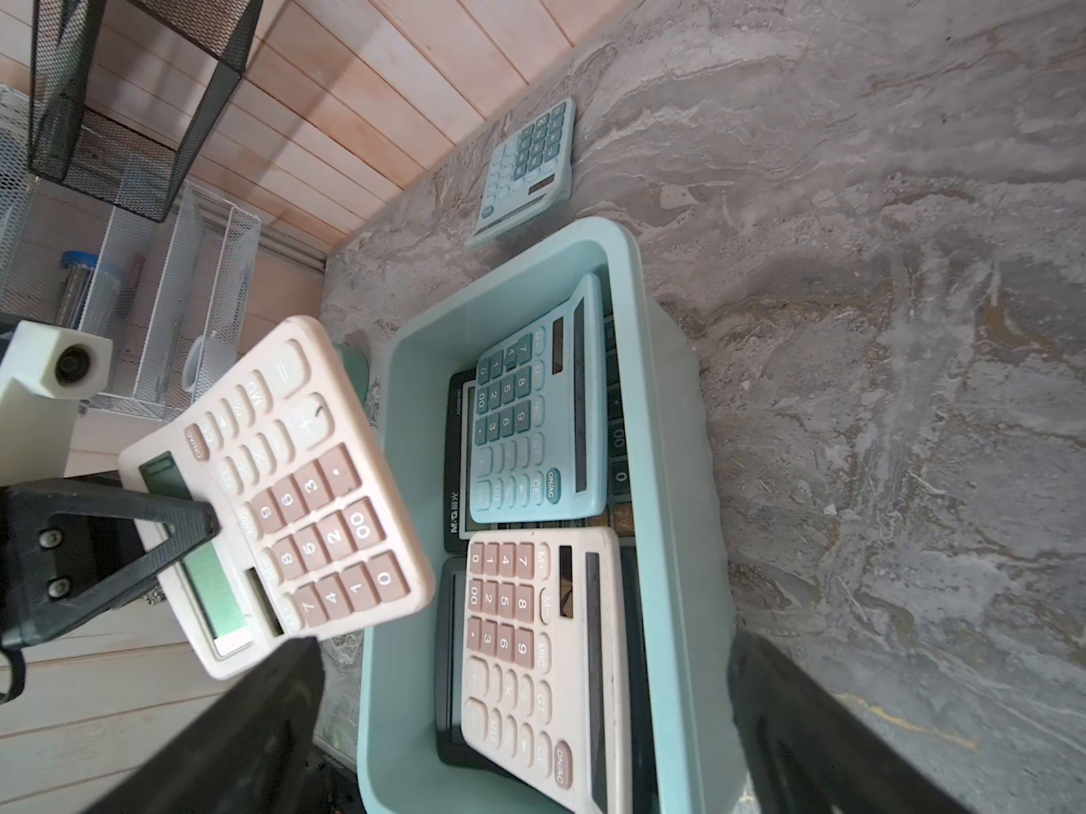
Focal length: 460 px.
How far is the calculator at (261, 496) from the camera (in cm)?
20.1
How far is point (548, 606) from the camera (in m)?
0.247
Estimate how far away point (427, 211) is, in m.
0.657
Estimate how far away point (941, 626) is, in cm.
22.6
